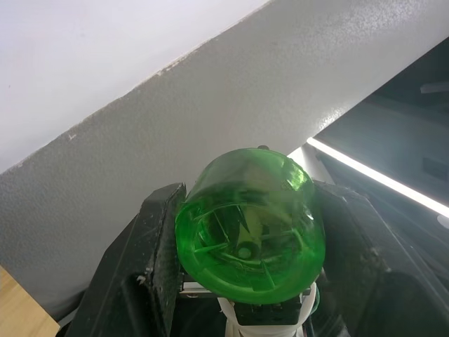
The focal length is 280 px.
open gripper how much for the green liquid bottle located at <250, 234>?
3.9 cm

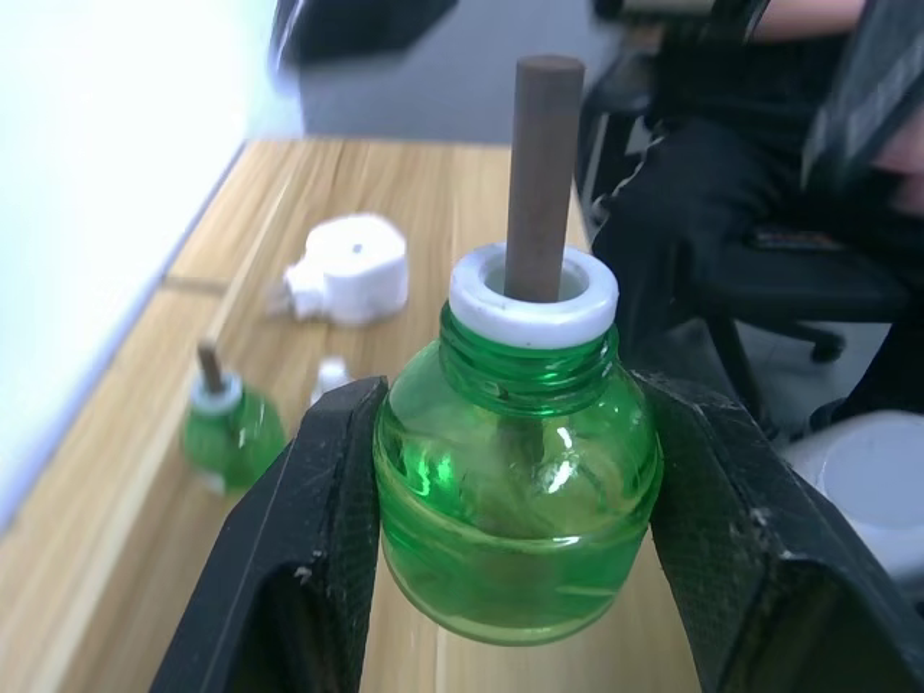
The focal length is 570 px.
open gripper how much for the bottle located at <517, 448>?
4.0 cm

